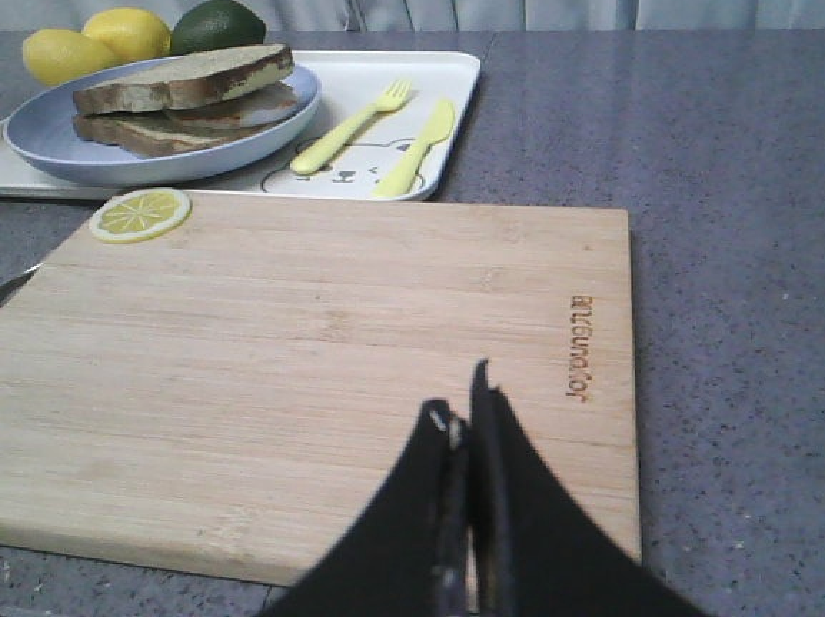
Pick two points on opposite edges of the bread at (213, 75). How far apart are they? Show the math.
True span ≈ 16.4 cm
Endpoints: (78, 108), (292, 57)
Apparent span = √((292 - 78)² + (108 - 57)²) = 220 px
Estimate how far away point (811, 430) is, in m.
0.294
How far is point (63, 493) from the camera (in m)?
0.272
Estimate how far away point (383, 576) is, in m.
0.068
